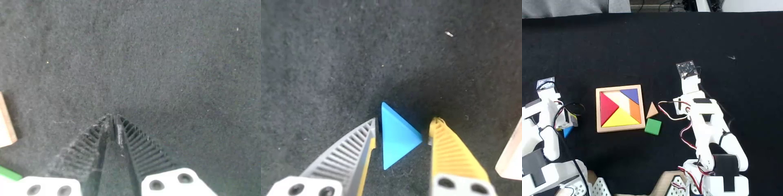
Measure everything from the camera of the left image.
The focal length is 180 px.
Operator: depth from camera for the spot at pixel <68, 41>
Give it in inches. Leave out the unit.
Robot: 5.3
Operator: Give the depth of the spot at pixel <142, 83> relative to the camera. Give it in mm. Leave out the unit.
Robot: 140
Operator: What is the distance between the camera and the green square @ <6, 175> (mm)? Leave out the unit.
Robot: 130
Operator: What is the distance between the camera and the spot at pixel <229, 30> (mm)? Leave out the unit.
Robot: 141
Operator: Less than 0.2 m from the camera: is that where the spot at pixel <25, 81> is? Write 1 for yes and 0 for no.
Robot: 1
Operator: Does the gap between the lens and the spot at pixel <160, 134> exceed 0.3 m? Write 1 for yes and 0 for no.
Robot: 0
